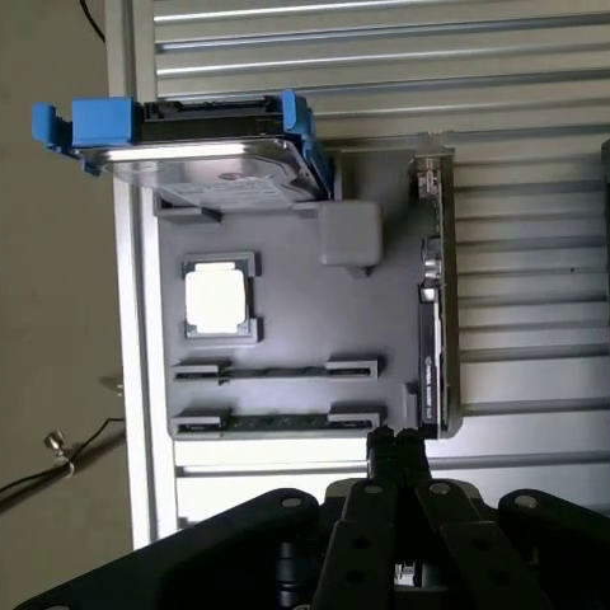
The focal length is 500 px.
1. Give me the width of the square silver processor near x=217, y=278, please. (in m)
Probably around 0.048m.
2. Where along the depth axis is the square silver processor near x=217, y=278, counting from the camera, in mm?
The camera is 351mm from the square silver processor near x=217, y=278.
